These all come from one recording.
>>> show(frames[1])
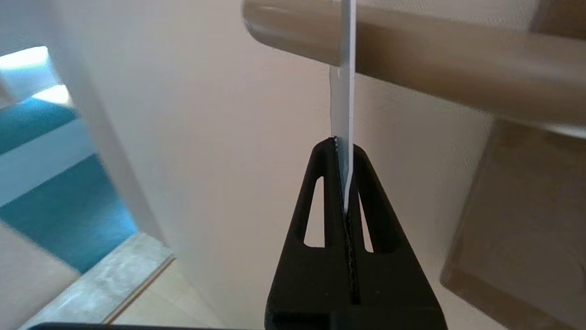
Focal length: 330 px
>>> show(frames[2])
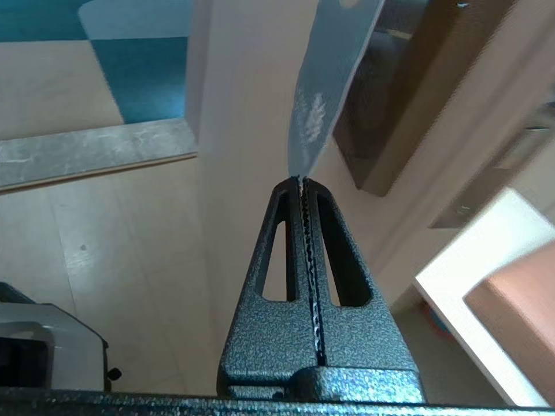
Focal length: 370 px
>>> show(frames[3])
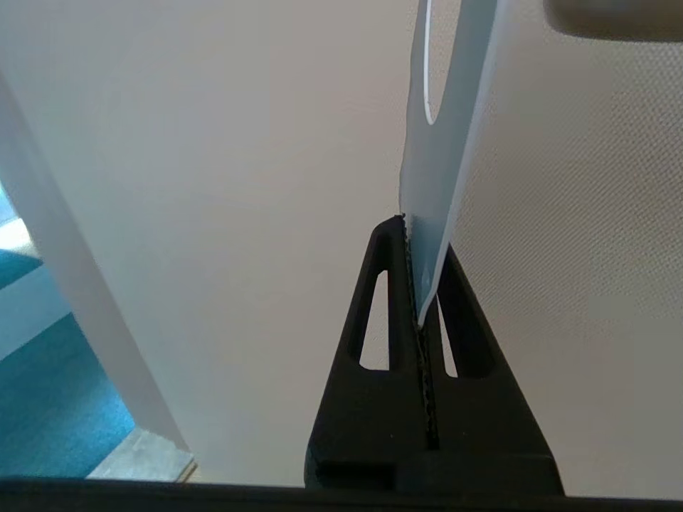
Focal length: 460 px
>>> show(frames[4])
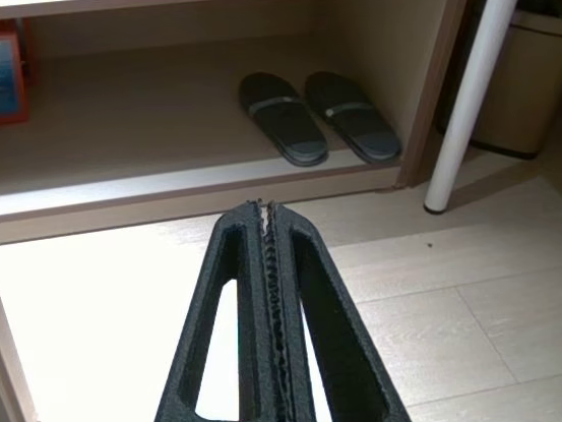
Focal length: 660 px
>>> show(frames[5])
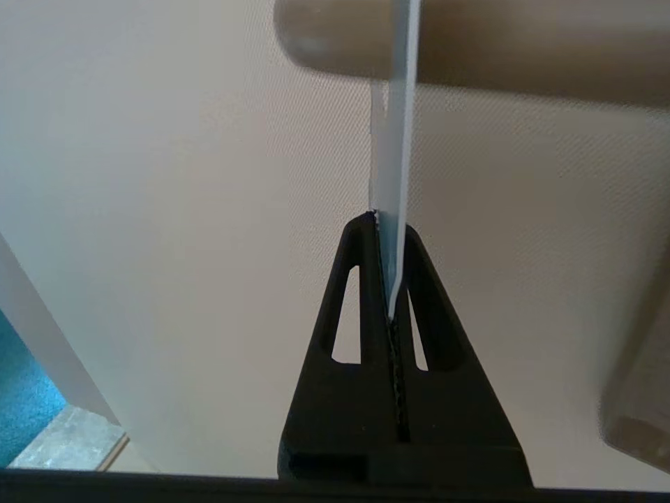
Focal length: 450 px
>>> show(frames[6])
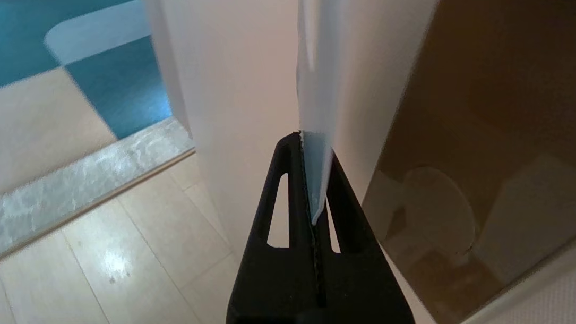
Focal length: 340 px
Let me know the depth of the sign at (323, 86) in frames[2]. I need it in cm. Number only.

18.9

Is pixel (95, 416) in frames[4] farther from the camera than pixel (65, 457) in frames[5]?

no

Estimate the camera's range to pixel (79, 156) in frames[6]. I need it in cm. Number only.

130.9

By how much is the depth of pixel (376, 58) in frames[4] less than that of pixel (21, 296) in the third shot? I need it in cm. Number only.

71.6

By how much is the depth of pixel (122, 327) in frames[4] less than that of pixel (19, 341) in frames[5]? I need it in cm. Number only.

49.5

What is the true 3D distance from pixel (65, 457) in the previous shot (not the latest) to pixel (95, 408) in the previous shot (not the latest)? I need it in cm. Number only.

12.9

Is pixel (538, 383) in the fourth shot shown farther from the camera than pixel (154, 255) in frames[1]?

no

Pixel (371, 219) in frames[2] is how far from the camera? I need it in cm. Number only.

28.1

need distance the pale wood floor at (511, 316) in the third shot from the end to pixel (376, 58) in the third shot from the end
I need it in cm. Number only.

53.1

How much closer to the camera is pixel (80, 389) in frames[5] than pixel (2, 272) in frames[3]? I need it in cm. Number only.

111.2

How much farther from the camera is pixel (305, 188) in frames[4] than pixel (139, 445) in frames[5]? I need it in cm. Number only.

19.6

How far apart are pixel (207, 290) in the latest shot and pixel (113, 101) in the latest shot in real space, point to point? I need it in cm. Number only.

103.0

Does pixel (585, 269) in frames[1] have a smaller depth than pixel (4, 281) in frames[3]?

yes

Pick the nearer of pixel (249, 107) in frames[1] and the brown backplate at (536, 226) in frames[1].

brown backplate at (536, 226) in frames[1]

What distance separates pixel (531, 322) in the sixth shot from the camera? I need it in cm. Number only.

13.8

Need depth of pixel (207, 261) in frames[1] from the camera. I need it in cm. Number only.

76.0

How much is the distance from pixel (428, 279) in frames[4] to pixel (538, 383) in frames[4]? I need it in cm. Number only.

23.2

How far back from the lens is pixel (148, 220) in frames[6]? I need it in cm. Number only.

114.2

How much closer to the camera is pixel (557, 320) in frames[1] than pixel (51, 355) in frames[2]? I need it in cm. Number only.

53.9

